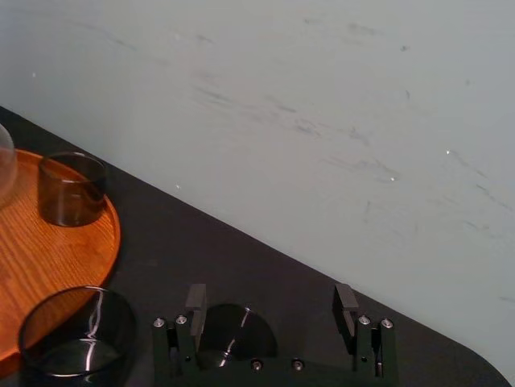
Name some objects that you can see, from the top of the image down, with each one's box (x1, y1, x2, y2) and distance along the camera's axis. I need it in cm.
1. round wooden tray: [0, 150, 121, 377], 29.5 cm
2. dark glass cup: [38, 152, 106, 227], 32.0 cm
3. dark glass cup: [19, 286, 136, 387], 24.5 cm
4. dark glass cup: [197, 304, 278, 369], 26.0 cm

